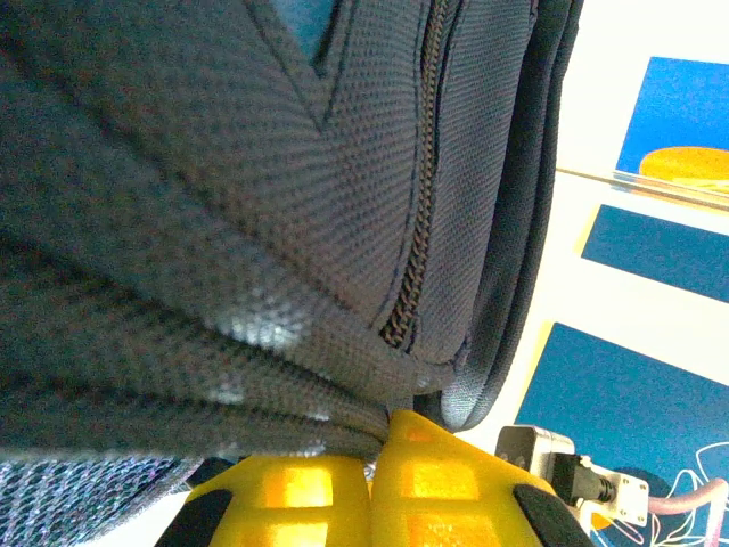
**Question:** Work out how far point (639, 255) is from the camera's viewpoint. Use a full sentence.
**Answer:** Looking through the camera, point (639, 255) is about 675mm away.

**Question:** Camera distance of point (230, 113)? Use a full sentence.
**Answer:** In camera coordinates, point (230, 113) has a depth of 51mm.

**Question:** Let me check the distance from point (609, 114) to point (612, 221). Use a full sentence.
**Answer:** The real-world distance between point (609, 114) and point (612, 221) is approximately 194mm.

**Question:** please estimate depth for point (459, 500)
Use a full sentence.
**Answer:** Point (459, 500) lies at roughly 62mm from the camera.

**Question:** Compare the depth of point (115, 172) and point (518, 431); which is closer to the camera? Use a full sentence.
**Answer:** Of point (115, 172) and point (518, 431), the camera is closer to point (115, 172).

